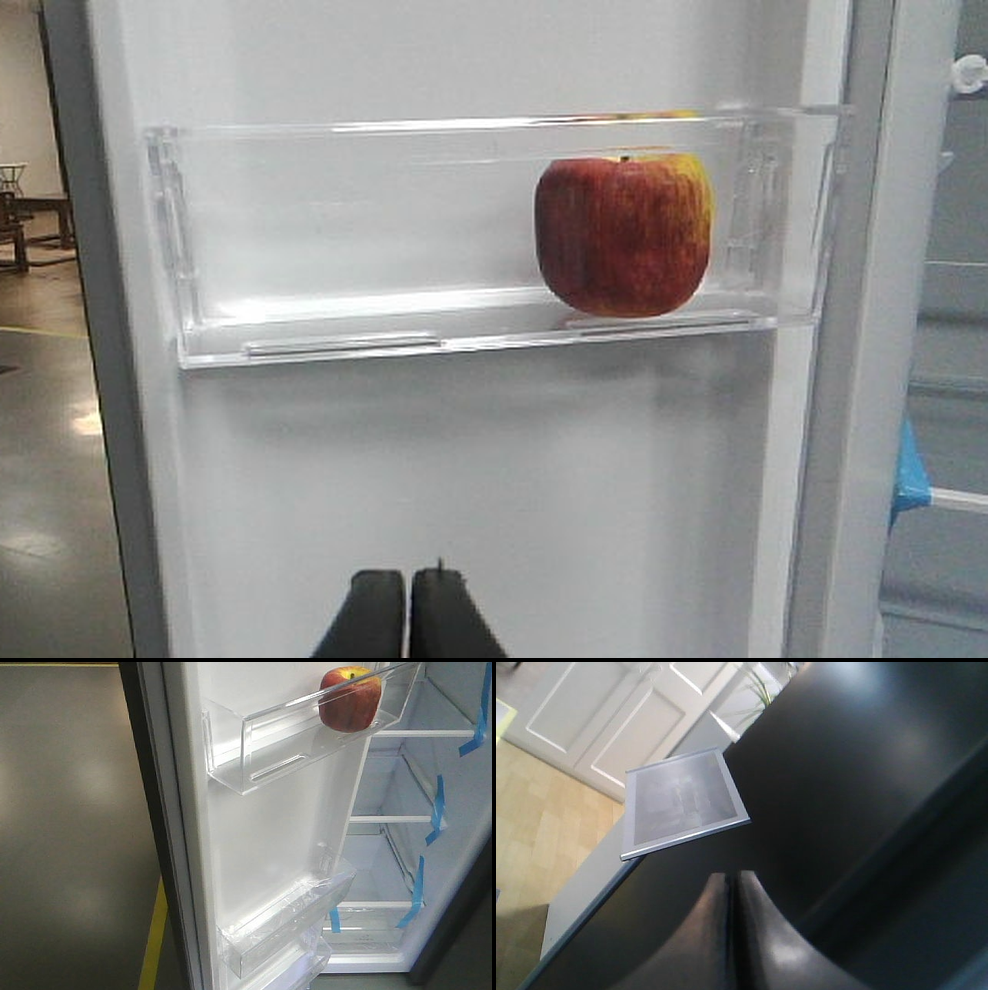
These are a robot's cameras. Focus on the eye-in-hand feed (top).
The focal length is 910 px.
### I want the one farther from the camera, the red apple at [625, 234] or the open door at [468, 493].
the open door

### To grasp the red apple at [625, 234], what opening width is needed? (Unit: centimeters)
7 cm

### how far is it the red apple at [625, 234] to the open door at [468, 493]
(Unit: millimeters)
172 mm

